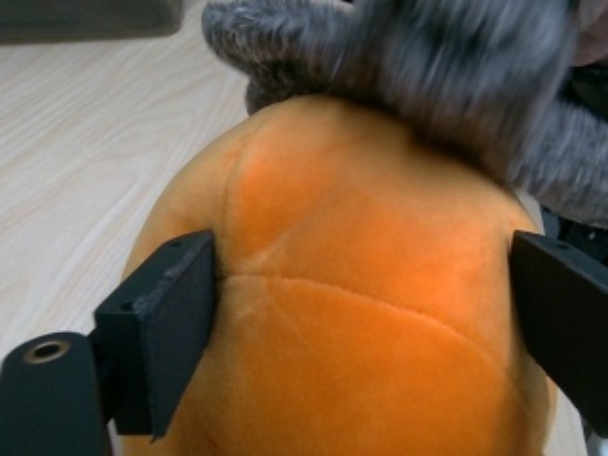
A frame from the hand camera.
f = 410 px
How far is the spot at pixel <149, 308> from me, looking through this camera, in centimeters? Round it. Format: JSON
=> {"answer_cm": 6}
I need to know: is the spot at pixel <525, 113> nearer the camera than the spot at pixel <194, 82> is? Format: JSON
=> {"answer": true}
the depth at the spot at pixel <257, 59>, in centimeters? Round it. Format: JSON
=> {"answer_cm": 12}
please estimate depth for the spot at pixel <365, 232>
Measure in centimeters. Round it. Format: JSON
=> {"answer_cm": 8}
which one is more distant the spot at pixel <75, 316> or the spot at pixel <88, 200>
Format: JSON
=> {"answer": "spot at pixel <88, 200>"}
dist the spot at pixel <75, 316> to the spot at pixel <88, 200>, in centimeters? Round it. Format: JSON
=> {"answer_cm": 6}
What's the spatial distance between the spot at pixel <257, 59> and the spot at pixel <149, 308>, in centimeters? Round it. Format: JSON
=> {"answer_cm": 8}
